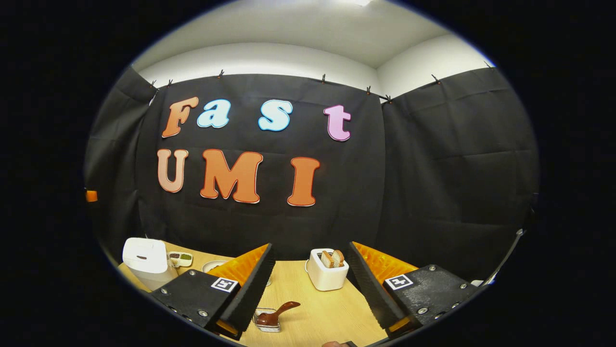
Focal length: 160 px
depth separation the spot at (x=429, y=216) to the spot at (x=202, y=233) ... 10 cm.
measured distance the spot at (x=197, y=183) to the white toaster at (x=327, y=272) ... 85 cm.
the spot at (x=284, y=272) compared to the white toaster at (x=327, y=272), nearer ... The white toaster at (x=327, y=272).
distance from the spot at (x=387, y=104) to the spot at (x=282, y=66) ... 98 cm.
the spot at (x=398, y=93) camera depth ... 107 cm.
